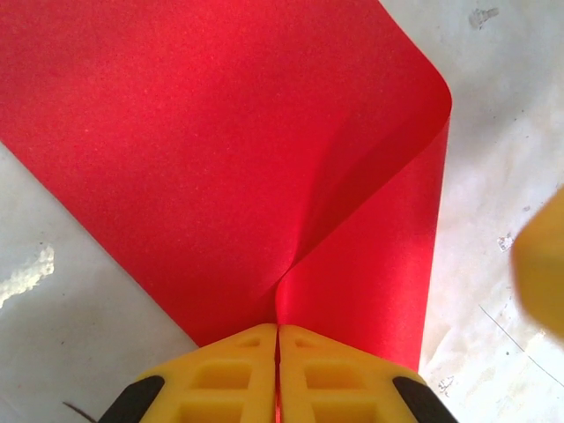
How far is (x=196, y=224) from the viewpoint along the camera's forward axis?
8.4cm

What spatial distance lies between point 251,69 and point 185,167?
0.029 m

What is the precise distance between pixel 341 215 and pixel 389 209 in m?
0.016

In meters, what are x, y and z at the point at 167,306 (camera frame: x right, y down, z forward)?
(-0.026, 0.022, 0.083)

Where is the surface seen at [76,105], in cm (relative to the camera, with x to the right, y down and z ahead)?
(-4.2, -2.3, 7.3)

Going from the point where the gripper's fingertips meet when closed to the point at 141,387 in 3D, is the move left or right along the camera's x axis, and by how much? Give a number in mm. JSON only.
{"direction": "left", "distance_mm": 24}

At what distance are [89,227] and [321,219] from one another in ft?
0.188

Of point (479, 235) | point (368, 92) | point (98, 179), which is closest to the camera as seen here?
point (98, 179)

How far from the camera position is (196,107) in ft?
0.267

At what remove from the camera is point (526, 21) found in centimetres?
12.0

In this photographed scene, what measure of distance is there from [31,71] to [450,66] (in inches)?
4.49

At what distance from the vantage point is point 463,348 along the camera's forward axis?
0.123m

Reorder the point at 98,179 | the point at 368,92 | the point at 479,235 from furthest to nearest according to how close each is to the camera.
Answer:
the point at 479,235 > the point at 368,92 > the point at 98,179

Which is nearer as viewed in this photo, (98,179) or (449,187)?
(98,179)

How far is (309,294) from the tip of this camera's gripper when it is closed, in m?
0.015

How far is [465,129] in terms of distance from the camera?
11.4 centimetres

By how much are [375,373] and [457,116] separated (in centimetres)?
8.8

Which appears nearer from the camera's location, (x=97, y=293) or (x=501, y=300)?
(x=97, y=293)

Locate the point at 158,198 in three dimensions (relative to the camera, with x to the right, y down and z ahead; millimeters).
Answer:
(-27, -4, 80)

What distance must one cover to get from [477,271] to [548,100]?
2.76 inches

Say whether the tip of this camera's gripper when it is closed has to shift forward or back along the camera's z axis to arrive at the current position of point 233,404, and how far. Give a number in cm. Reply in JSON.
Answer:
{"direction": "back", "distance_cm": 3.6}

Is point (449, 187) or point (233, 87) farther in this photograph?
point (449, 187)

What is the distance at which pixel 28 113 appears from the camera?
7.0 cm

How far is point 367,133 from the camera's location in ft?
0.326

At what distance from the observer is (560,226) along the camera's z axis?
42mm

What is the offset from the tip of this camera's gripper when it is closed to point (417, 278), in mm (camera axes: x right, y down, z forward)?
(44, -14, 16)

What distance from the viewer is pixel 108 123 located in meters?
0.075
